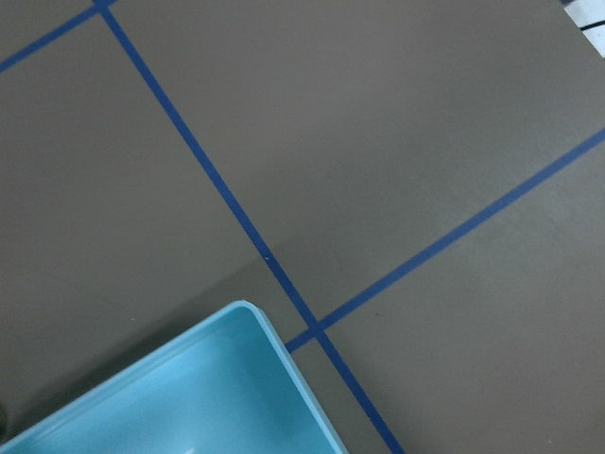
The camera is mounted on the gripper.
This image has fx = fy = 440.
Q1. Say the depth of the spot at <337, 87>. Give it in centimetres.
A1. 45

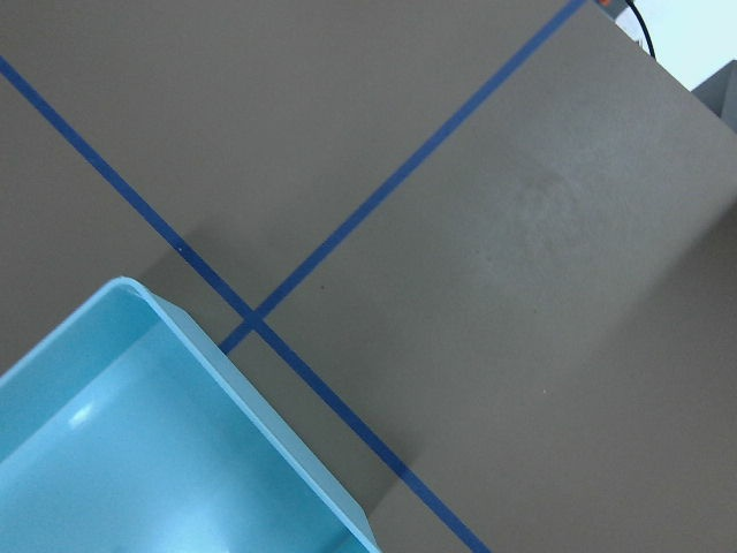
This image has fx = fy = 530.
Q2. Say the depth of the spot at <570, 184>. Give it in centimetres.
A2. 44

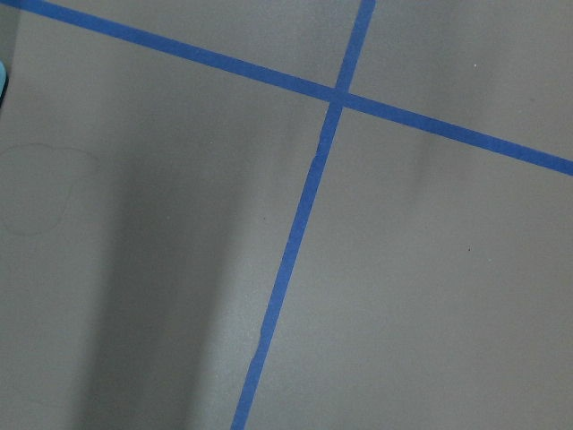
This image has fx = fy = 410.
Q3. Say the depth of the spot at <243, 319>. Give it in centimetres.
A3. 31

